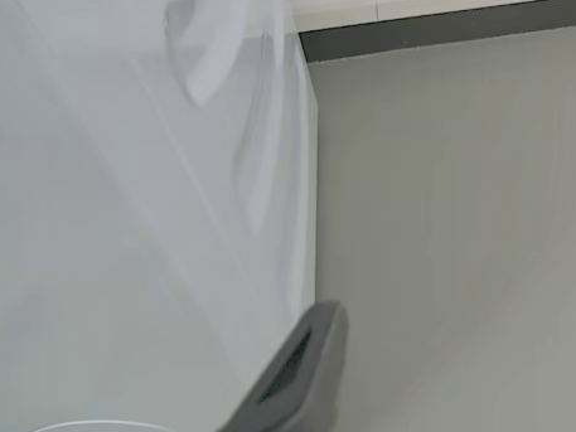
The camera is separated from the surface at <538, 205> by 622 millimetres.
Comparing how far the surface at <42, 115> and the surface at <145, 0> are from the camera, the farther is the surface at <145, 0>.
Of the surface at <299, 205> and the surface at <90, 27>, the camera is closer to the surface at <90, 27>.
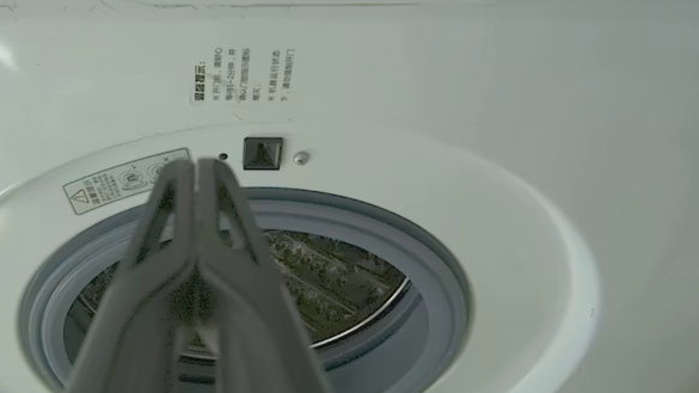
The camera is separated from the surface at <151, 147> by 319 millimetres.
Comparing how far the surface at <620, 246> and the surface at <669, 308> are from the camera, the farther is the surface at <669, 308>.
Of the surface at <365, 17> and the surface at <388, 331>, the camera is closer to the surface at <365, 17>.
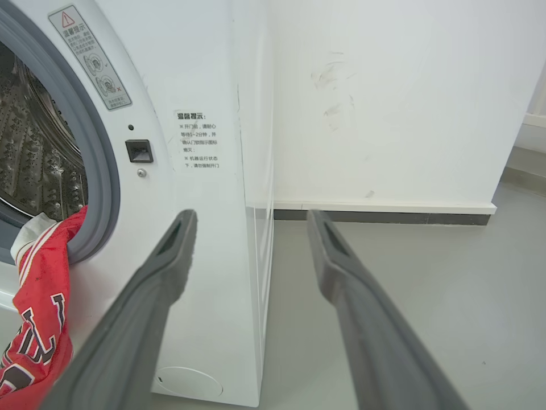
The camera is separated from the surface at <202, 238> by 281 millimetres.
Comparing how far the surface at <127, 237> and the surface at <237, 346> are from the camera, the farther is the surface at <237, 346>.
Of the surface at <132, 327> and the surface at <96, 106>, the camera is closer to the surface at <132, 327>.
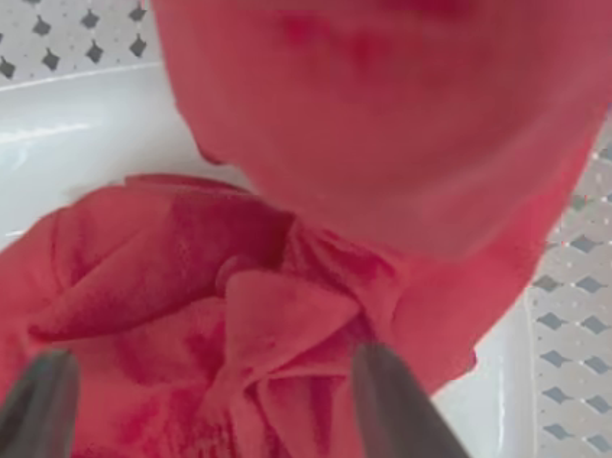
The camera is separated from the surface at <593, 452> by 241 millimetres.
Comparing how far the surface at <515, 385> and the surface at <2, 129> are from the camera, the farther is the surface at <515, 385>.
